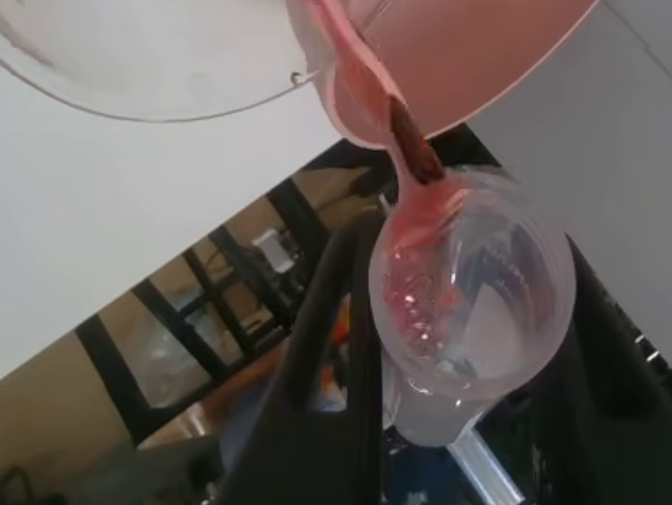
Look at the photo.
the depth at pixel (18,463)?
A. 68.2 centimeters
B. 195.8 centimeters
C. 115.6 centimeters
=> B. 195.8 centimeters
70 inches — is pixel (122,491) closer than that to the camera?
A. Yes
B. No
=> B. No
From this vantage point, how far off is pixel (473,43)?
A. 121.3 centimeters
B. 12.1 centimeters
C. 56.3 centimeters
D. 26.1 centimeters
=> D. 26.1 centimeters
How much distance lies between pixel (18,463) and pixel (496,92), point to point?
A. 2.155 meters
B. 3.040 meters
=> A. 2.155 meters
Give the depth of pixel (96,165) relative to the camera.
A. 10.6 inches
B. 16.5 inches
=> A. 10.6 inches
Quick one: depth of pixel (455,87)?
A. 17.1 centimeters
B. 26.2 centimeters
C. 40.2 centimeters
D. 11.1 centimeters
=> B. 26.2 centimeters
